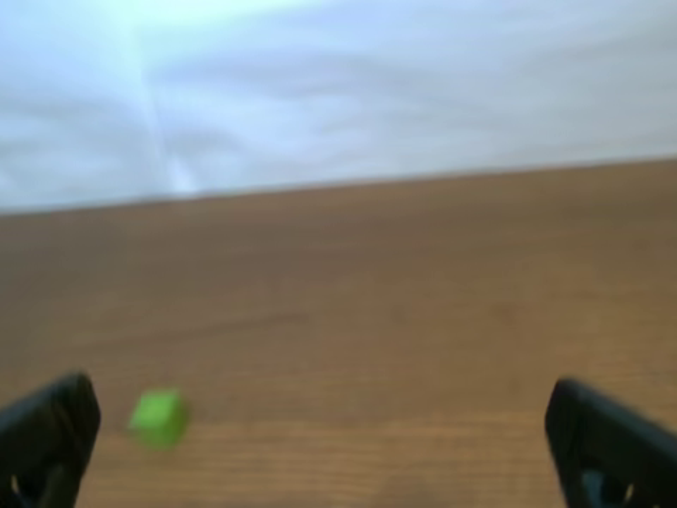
Question: does the gripper need to shift left to line up with the green cube located at x=160, y=415
Write 1 for yes and 0 for no.
Answer: 1

Question: how far till the fingertips are even with the green cube located at x=160, y=415
(in millimeters)
Answer: Approximately 152 millimeters.

Question: Vertically, in the tool's frame, how far is it from the tool tip's line to the green cube located at x=160, y=415 (millimeters)?
Answer: About 170 millimeters down.

